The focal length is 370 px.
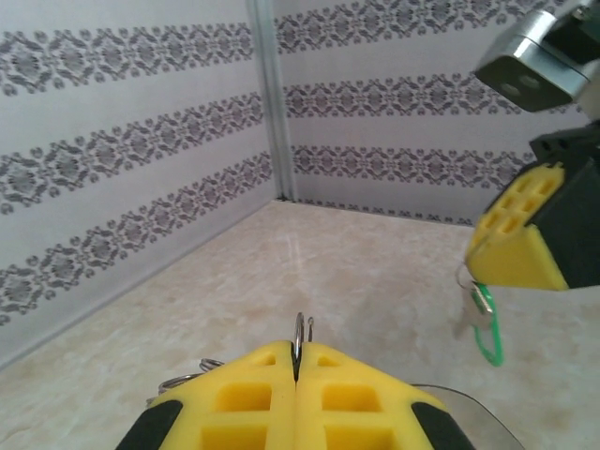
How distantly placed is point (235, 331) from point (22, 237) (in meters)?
0.31

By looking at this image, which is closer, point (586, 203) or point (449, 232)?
point (586, 203)

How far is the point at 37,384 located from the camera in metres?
0.42

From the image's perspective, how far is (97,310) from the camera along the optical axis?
0.56 m

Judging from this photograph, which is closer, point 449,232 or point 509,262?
point 509,262

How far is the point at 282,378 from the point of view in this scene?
0.07 m

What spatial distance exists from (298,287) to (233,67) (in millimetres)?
481

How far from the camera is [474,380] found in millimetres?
352

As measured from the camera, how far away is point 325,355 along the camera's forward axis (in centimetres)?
8.3

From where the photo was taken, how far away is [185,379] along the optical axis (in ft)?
1.31

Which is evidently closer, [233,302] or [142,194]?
[233,302]

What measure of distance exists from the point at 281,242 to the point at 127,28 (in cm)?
41.9

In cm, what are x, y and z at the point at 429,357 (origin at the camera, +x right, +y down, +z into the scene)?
(14.3, 13.6, 38.4)

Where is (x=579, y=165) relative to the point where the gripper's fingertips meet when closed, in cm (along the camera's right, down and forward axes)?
(12.5, -6.2, 6.7)

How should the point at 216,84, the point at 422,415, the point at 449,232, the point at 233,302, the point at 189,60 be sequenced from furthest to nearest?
the point at 216,84 → the point at 189,60 → the point at 449,232 → the point at 233,302 → the point at 422,415

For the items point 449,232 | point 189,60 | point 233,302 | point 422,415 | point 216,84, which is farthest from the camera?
point 216,84

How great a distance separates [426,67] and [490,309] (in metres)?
0.56

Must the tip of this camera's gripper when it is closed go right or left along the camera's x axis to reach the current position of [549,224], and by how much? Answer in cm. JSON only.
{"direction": "right", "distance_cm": 11.2}

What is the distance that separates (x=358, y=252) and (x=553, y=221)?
436 millimetres

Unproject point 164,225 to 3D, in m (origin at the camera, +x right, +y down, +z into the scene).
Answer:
(-0.232, -0.005, 0.661)

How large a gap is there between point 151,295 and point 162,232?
14.0 centimetres

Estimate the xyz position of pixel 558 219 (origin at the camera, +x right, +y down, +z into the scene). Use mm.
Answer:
(116, -4, 160)

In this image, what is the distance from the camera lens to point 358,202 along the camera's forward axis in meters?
0.83

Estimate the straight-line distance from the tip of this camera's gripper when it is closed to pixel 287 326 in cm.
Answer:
37.4

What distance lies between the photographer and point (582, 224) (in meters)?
0.16

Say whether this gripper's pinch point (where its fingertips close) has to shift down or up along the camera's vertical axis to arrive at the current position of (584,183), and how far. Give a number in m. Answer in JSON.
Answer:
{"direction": "up", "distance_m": 0.053}

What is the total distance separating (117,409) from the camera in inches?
14.81
